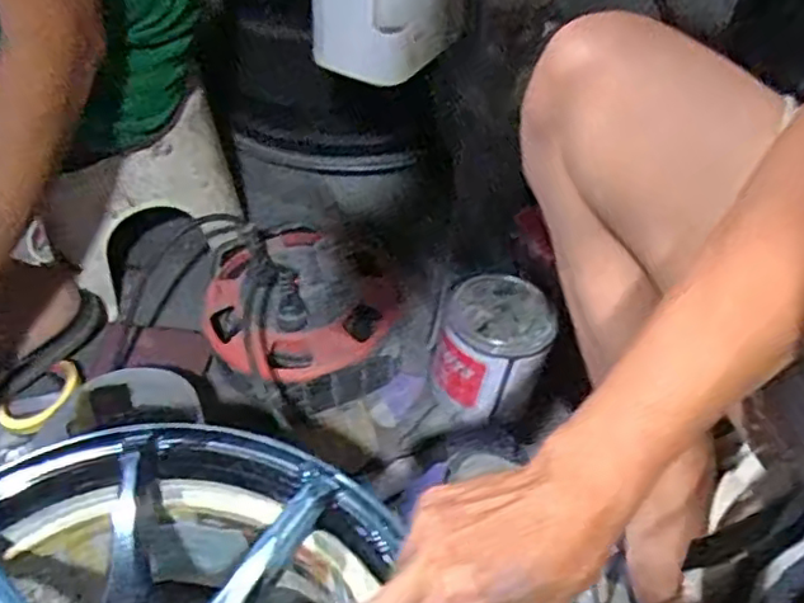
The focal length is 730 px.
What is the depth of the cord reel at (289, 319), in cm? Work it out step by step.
Opposite edges: (201, 314), (402, 314)
Actual span ≈ 21.2 cm
Span in pixels = 402 − 201 = 201 px
Distance from the camera = focal length × actual span / span in pixels = 730 × 21.2 / 201 = 77.0 cm
